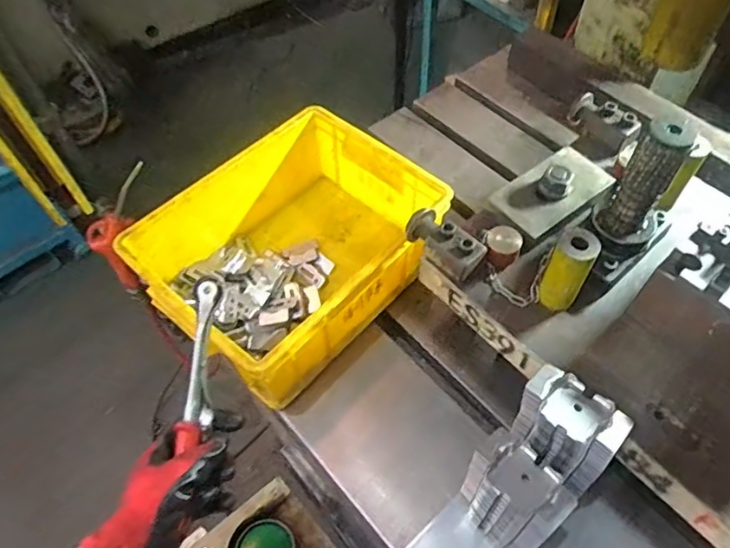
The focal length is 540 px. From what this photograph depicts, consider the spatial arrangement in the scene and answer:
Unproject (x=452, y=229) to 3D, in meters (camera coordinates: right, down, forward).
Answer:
(0.097, -0.049, 0.586)

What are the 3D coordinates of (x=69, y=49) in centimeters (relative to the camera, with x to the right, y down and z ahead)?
(-118.9, -90.7, 227.8)

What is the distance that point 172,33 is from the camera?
2607mm

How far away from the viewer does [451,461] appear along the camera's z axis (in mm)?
612

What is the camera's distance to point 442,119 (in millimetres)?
958

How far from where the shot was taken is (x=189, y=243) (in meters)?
0.74

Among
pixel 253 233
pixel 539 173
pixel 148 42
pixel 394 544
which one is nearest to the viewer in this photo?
pixel 394 544

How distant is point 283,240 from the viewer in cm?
80.5

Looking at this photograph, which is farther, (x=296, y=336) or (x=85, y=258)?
(x=85, y=258)

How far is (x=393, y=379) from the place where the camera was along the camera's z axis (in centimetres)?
68.0

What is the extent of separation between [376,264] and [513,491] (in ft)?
0.92

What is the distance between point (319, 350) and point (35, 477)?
166.9 centimetres

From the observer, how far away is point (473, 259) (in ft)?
1.89

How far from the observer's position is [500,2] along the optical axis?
4.573ft

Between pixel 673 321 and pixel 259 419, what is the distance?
1408 mm

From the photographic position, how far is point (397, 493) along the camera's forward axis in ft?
1.98

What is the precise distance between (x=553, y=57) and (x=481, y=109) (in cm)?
17.6

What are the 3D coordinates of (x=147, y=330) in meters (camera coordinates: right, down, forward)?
(-0.785, 0.206, 2.022)

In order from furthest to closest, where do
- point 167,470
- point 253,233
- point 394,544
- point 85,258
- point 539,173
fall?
point 85,258 → point 253,233 → point 539,173 → point 394,544 → point 167,470

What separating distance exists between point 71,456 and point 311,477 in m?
1.41

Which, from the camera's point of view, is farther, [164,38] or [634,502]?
[164,38]

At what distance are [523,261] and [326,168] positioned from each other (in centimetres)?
37.2
